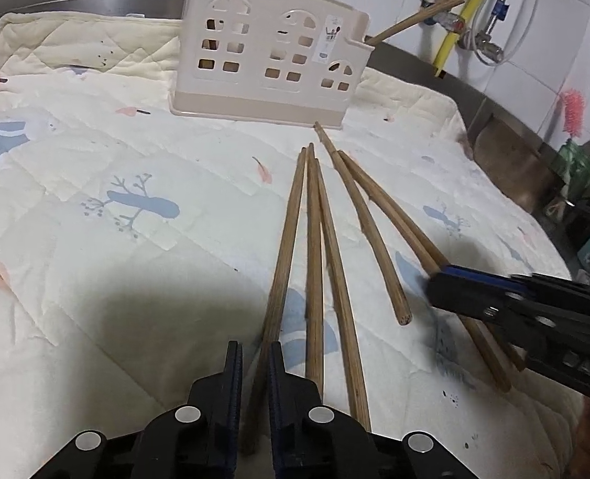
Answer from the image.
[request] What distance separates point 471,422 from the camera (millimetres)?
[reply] 137 mm
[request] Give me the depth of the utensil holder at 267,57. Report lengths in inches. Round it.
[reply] 10 in
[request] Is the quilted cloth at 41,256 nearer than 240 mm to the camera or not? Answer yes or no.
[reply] Yes
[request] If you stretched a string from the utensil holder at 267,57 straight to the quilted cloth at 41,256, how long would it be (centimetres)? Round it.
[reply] 24 cm
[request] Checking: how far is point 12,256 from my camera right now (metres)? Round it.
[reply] 0.12 m
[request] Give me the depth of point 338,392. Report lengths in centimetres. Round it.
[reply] 13 cm
